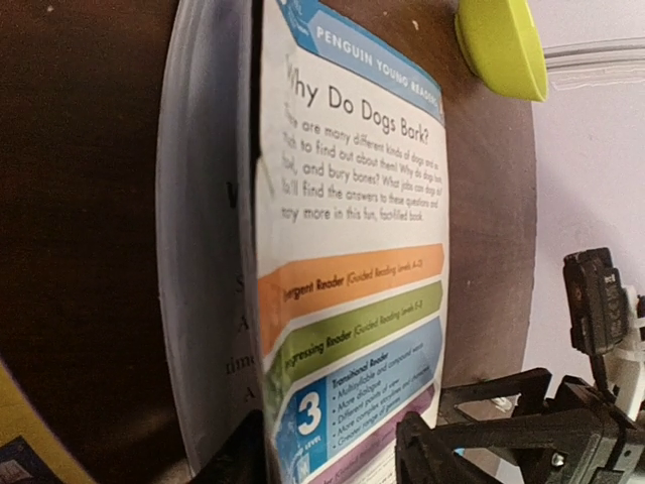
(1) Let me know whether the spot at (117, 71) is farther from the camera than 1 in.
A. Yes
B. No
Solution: A
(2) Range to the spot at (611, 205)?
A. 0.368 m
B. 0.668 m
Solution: A
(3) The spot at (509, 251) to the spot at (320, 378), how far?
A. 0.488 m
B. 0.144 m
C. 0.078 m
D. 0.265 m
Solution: D
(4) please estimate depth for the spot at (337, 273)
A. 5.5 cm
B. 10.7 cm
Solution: B
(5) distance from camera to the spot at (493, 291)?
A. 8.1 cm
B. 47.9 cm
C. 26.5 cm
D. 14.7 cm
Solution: C
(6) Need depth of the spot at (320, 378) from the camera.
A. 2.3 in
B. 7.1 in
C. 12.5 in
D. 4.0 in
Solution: D
